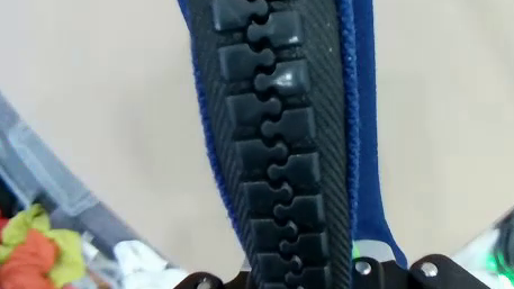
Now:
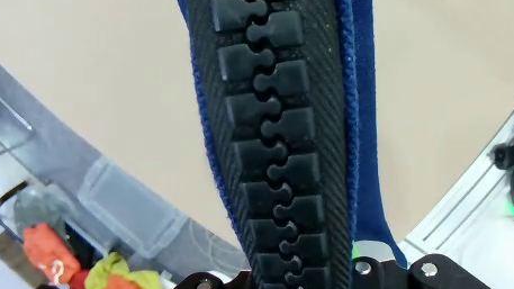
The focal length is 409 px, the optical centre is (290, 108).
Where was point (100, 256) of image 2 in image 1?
[22, 207]
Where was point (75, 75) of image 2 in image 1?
[28, 30]
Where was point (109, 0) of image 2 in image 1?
out of view
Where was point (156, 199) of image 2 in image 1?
hidden
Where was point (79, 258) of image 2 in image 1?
[0, 204]
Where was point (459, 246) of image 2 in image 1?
hidden
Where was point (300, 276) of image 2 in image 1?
on the gripper
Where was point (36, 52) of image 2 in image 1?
out of view
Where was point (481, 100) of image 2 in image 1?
out of view
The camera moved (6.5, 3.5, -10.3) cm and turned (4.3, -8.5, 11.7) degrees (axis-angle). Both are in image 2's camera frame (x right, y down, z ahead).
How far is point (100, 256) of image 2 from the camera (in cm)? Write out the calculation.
In image 1: (22, 207)
Lens distortion: too large to triangulate
Estimated depth ≈ 137.6 cm
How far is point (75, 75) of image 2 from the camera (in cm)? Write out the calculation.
In image 1: (28, 30)
Lens distortion: too large to triangulate
Estimated depth ≈ 41.4 cm
